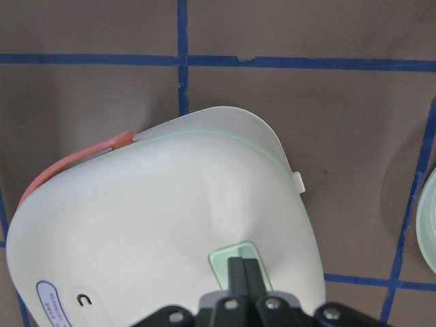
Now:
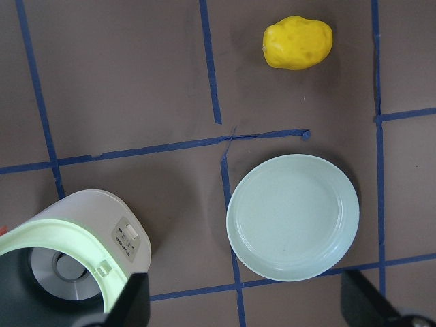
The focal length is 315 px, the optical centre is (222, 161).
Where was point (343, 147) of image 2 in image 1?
out of view
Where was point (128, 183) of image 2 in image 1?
[281, 110]
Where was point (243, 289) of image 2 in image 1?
[398, 289]
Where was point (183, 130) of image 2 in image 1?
[390, 40]
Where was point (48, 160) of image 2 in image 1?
[175, 54]
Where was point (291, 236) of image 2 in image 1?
out of view
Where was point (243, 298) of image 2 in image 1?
[394, 300]
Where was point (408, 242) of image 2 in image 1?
out of view
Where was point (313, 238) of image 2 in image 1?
out of view
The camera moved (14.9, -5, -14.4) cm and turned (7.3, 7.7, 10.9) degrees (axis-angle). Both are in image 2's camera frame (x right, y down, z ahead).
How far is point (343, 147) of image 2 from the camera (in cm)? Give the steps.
Match in image 1: out of view, so can't triangulate
Estimated depth ≈ 47.5 cm
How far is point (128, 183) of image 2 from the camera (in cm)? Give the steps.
Match in image 1: (281, 110)
Lens distortion: small
With the camera's turn undone = (281, 110) rotated by (-7.3, -7.7, -10.9) degrees = (231, 145)
Parallax in x = 231 - 128 = 103 px
Pixels from centre = 231 - 222 = 9 px
Depth = (focal length × move right - pixels from centre × move ahead) / parallax = (315 × 14.9 - 9 × (-14.4)) / 103 = (4693.5 - (-129.6)) / 103 = 4823.1 / 103 = 46.8 cm
